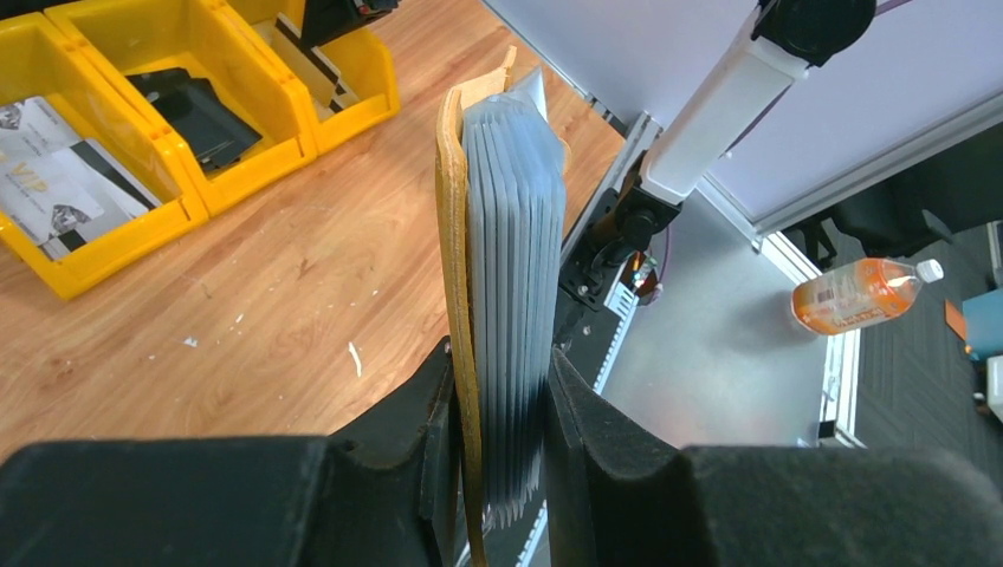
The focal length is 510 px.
Suppose the image is cut in two down the middle and only the right piece is saved. Is the orange bottle at (856, 297) in the saved piece?
=> Yes.
Which direction, left or right, would you tug the orange bottle at (856, 297) to get it nearer the middle of the image?
=> Left.
